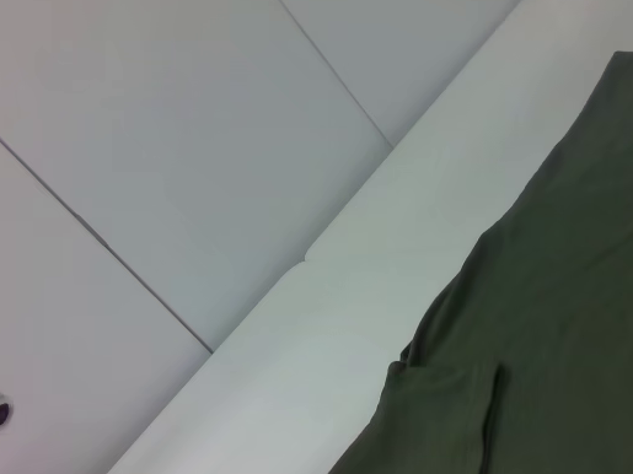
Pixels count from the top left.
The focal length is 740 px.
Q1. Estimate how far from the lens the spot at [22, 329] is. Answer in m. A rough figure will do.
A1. Roughly 0.81 m from the viewpoint.

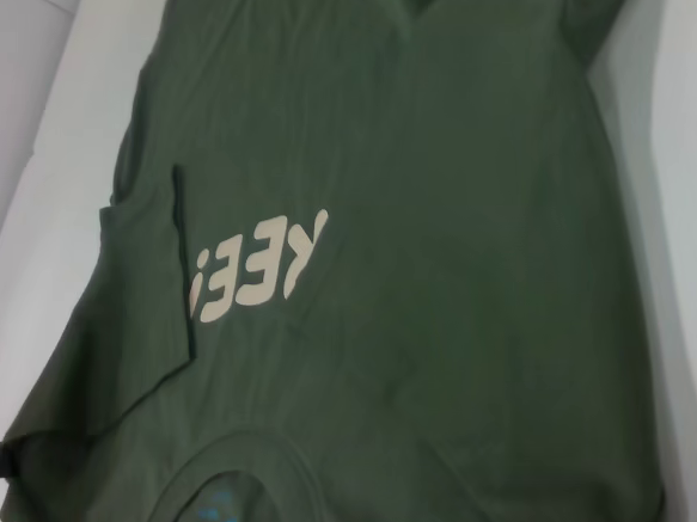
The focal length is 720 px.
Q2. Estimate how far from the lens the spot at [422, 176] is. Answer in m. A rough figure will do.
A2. Roughly 0.33 m from the viewpoint.

